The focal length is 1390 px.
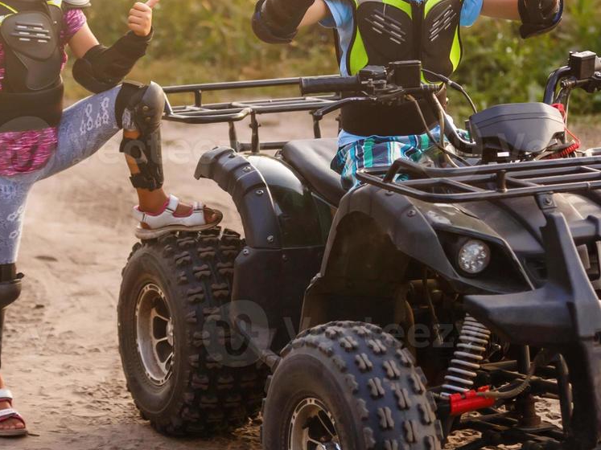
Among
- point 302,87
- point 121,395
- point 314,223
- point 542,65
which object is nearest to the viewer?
point 302,87

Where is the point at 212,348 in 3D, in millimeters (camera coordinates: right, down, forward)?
(-273, 384, 4355)

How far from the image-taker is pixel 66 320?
18.7 feet

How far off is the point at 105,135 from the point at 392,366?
157 cm

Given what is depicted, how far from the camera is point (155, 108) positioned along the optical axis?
432 cm

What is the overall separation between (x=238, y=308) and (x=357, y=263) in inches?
25.9

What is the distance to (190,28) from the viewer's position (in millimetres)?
9648

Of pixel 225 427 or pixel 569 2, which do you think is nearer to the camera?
pixel 225 427

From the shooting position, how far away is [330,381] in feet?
11.1

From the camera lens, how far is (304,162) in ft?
13.8

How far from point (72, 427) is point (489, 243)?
1936 millimetres

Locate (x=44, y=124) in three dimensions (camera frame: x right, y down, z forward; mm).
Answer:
(-831, -325, 4513)

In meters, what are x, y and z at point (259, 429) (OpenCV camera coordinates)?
(-0.14, 0.68, 4.63)

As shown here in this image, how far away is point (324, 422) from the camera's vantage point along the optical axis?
360 centimetres

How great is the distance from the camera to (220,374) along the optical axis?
4377mm

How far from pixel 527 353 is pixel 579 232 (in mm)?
419

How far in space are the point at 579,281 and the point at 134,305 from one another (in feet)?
6.46

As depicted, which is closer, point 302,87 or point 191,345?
point 302,87

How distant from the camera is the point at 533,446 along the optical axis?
3410 mm

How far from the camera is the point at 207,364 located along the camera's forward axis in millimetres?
4356

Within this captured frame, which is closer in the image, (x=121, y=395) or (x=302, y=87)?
(x=302, y=87)

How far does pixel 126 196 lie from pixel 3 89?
9.00 ft

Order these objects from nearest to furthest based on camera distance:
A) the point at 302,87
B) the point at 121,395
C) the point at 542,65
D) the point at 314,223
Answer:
the point at 302,87 → the point at 314,223 → the point at 121,395 → the point at 542,65
